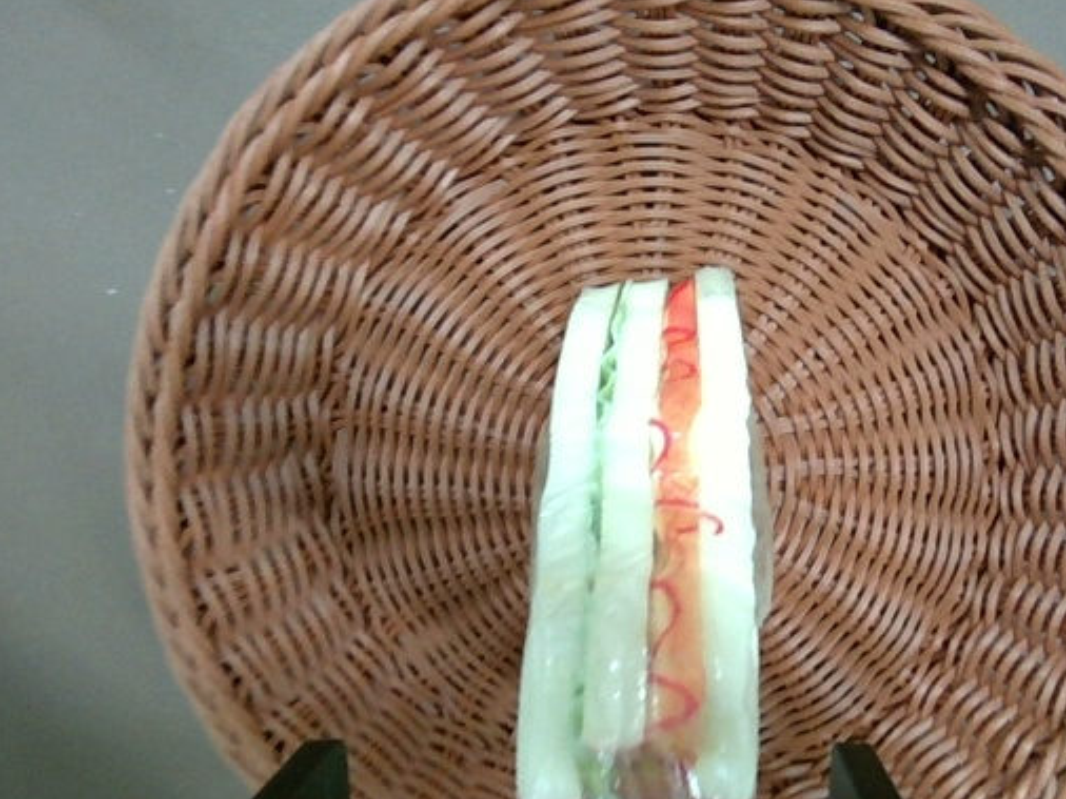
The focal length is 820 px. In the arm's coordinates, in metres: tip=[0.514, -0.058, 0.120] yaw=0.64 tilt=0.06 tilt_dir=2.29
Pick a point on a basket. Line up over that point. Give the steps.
Basket: pixel (317, 399)
Spot straight below the gripper: (596, 755)
Gap right in the image: about -0.094 m
Gap up in the image: about 0.074 m
Image right, in the arm's axes = (cos(yaw), sin(yaw)) = (cos(0.64), sin(0.64)) = (0.802, 0.597)
Image up, in the arm's axes = (-sin(yaw), cos(yaw)) = (-0.597, 0.802)
Move = gap right * image right + gap up * image up = -0.094 * (0.802, 0.597) + 0.074 * (-0.597, 0.802) = (-0.120, 0.003) m
New position = tip + move = (0.514, -0.058) + (-0.120, 0.003) = (0.394, -0.055) m
Length of the move = sqrt((-0.120)^2 + 0.003^2) = 0.120 m
Lined up already (within 0.02 m)? 0.120 >= 0.02, so no
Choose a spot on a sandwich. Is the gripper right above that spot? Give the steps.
Sandwich: pixel (645, 557)
Spot straight below the gripper: (596, 755)
Gap right in the image: about 0.011 m
Gap up in the image: about 0.037 m
Image right, in the arm's axes = (cos(yaw), sin(yaw)) = (cos(0.64), sin(0.64)) = (0.802, 0.597)
Image up, in the arm's axes = (-sin(yaw), cos(yaw)) = (-0.597, 0.802)
Move = gap right * image right + gap up * image up = 0.011 * (0.802, 0.597) + 0.037 * (-0.597, 0.802) = (-0.013, 0.036) m
New position = tip + move = (0.514, -0.058) + (-0.013, 0.036) = (0.501, -0.022) m
Length of the move = sqrt((-0.013)^2 + 0.036^2) = 0.038 m
Lined up (within 0.02 m)? 0.038 >= 0.02, so no
